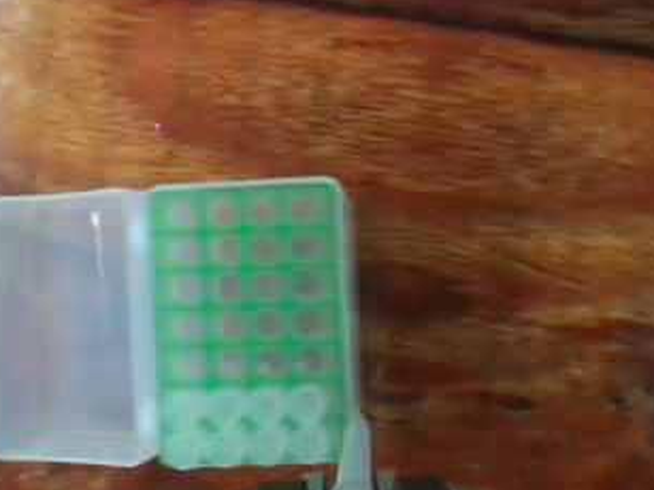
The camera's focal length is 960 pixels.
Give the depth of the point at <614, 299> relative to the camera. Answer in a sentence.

The camera is separated from the point at <614, 299> by 0.55 m.

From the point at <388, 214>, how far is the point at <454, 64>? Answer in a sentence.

The 3D distance between the point at <388, 214> and the point at <454, 64> comes to 0.09 m.

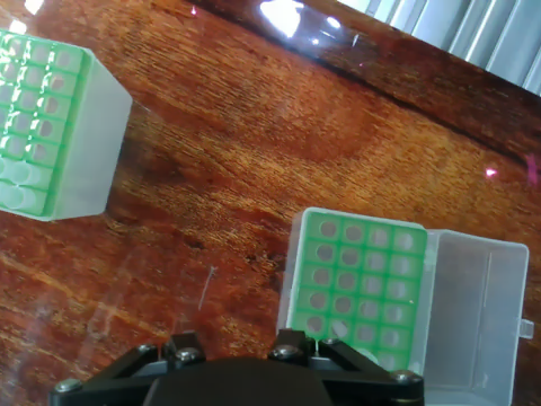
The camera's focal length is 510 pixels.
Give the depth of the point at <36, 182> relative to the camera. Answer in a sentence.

The camera is separated from the point at <36, 182> by 0.34 m.

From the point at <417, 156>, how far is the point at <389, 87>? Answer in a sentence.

The 3D distance between the point at <417, 156> and the point at <389, 87> comes to 0.07 m.

